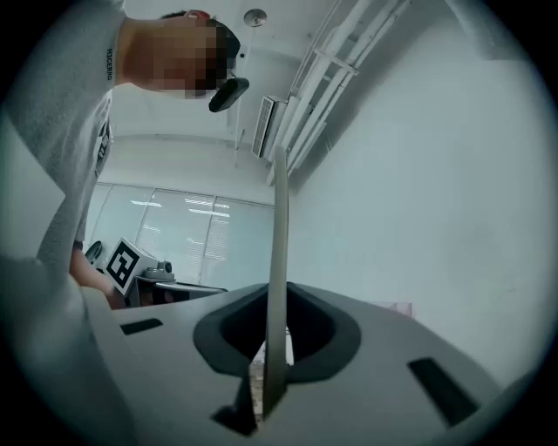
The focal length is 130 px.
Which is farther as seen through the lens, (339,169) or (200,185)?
(200,185)

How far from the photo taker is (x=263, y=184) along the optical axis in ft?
7.297

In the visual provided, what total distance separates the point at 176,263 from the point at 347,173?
2303mm

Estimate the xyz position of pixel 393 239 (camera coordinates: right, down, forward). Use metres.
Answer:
(0.702, 0.110, 0.658)

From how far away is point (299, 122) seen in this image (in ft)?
3.944

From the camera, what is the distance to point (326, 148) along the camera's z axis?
1.493 m

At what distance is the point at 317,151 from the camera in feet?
5.533

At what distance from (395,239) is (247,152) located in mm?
2566

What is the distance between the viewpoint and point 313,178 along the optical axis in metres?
1.749

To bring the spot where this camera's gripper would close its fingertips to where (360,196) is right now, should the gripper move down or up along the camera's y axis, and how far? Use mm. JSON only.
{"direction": "up", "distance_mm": 254}

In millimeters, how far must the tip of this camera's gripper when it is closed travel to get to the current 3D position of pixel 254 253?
1812

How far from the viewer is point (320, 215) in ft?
4.788

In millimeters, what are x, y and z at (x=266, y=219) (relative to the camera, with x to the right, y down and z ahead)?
(-203, -22, 2045)

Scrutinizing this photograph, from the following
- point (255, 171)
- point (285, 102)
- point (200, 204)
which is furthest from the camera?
point (255, 171)

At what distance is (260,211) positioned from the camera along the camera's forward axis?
2061 mm

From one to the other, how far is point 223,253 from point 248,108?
2101mm

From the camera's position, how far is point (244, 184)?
2118 millimetres

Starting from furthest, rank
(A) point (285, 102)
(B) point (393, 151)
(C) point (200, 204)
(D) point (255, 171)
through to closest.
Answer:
(D) point (255, 171)
(C) point (200, 204)
(A) point (285, 102)
(B) point (393, 151)

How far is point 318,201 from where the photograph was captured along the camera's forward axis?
1.535 meters

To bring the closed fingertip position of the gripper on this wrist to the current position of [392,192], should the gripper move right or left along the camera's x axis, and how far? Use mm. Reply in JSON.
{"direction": "right", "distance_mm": 738}

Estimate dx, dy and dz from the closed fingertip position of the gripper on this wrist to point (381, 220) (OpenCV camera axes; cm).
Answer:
(69.3, -5.6, 65.2)

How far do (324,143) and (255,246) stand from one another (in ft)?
5.636

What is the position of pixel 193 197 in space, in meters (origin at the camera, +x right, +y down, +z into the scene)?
(-1.321, -0.369, 1.796)

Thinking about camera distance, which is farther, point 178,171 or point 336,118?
point 178,171

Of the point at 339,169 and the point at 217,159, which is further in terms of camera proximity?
the point at 217,159

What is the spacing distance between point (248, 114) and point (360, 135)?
1.591m

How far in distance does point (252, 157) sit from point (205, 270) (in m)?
2.079
